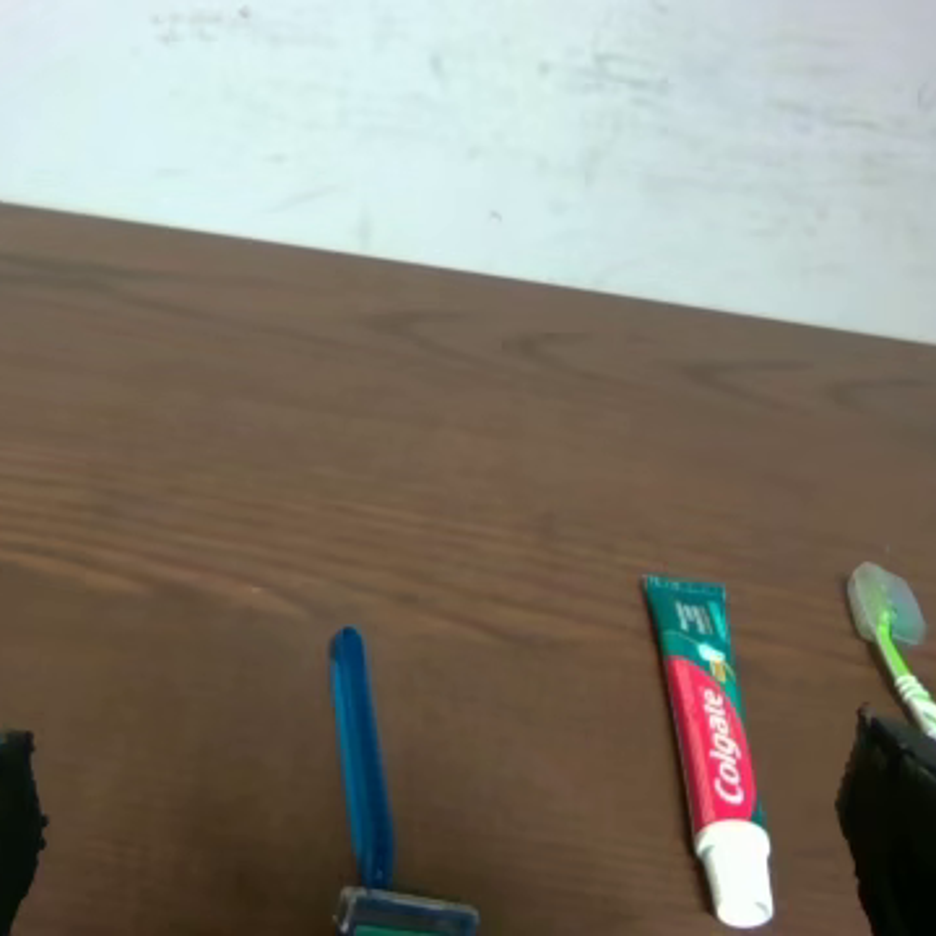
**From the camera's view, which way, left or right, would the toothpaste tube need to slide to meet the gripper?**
Left

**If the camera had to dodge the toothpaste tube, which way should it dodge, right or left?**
Left

